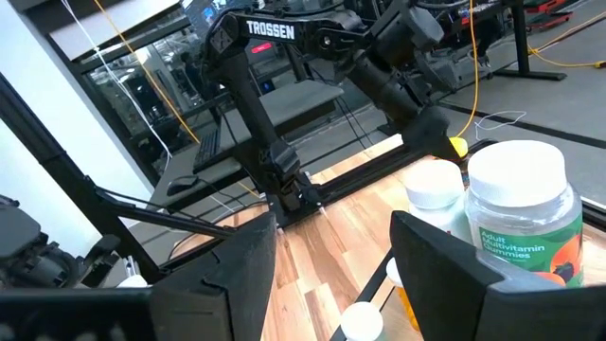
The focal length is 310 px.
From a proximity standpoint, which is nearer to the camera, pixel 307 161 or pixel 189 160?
pixel 189 160

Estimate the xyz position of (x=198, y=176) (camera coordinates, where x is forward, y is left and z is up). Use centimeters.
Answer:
(113.4, 41.1, -2.4)

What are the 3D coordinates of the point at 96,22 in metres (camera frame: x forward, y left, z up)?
(3.058, 2.152, 1.491)

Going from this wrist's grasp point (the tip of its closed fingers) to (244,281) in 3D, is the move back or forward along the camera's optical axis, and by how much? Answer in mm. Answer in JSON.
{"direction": "back", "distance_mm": 41}

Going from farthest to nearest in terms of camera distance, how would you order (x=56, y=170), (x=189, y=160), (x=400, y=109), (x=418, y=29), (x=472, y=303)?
1. (x=189, y=160)
2. (x=56, y=170)
3. (x=400, y=109)
4. (x=418, y=29)
5. (x=472, y=303)

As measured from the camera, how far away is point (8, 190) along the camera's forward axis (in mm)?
2279

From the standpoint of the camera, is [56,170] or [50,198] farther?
[50,198]

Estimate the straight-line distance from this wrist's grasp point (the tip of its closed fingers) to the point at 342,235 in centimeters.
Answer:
52.7

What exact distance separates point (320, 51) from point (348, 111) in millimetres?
3513

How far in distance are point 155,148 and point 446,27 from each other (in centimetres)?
324.5

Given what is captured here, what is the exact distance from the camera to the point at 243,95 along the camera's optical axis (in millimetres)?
596

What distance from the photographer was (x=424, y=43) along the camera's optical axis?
402 millimetres

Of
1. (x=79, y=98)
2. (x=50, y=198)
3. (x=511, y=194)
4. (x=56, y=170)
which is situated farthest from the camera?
(x=79, y=98)

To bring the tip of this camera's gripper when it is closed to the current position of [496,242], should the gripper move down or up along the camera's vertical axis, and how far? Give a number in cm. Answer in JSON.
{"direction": "down", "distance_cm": 2.8}

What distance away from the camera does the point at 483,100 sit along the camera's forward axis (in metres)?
2.909

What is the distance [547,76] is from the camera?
2758mm

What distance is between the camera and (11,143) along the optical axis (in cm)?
236.7

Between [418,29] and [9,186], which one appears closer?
[418,29]

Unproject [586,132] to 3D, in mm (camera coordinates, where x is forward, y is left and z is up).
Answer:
(1941, -1773, 243)

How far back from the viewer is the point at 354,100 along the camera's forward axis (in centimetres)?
388.5

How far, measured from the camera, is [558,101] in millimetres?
2376

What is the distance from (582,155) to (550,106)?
0.755m

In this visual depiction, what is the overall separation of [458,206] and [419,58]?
0.273 metres

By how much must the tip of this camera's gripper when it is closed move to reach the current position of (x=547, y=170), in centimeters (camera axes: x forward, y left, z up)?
(6.2, -12.4, 1.9)

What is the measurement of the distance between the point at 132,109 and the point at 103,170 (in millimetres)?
758

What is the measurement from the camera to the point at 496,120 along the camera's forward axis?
8.222ft

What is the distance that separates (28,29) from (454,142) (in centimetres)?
395.4
